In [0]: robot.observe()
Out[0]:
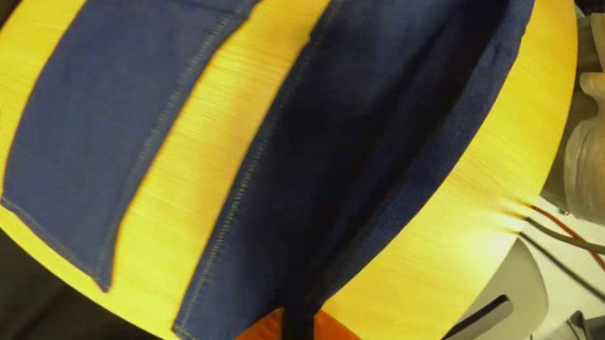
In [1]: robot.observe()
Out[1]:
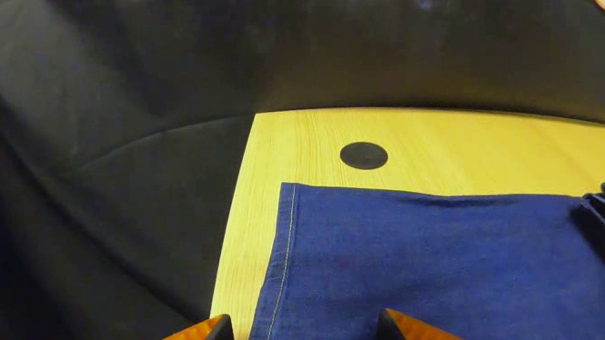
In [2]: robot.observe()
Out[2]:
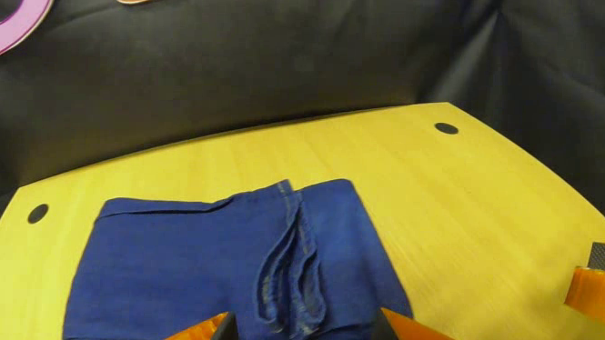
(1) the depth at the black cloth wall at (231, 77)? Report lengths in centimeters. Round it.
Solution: 45 cm
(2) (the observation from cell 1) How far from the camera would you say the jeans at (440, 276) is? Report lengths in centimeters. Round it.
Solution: 18 cm
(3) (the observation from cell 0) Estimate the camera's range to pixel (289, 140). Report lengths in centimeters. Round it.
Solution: 14 cm
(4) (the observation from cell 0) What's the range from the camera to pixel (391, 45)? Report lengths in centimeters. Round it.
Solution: 13 cm
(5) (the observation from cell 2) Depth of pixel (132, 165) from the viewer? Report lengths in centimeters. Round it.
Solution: 45 cm
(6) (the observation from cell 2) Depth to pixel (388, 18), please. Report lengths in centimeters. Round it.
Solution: 45 cm
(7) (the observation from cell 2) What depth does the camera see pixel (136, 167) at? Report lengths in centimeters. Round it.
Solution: 44 cm
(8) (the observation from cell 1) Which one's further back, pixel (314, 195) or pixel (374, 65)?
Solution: pixel (374, 65)
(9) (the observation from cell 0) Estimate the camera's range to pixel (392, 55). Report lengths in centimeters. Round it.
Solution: 13 cm
